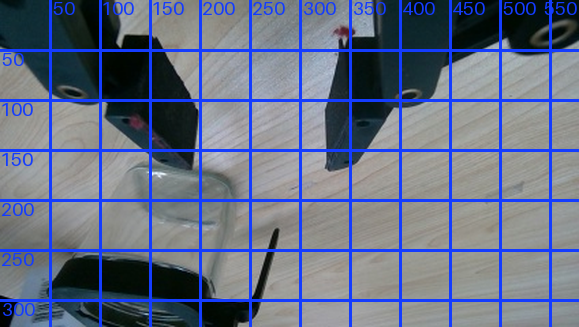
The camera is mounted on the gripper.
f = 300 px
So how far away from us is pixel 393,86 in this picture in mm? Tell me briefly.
Around 62 millimeters.
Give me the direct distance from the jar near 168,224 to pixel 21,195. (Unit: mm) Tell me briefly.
Roughly 155 millimeters.
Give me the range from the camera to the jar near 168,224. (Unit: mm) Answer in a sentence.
It's roughly 162 millimeters from the lens.
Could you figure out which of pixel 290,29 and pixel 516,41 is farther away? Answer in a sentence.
My answer is pixel 290,29.
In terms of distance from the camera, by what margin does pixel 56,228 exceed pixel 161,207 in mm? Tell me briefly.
Roughly 91 millimeters farther from the camera.
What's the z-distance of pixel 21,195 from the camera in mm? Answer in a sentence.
It's about 227 millimeters away.
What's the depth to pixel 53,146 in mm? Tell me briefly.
186 millimeters.
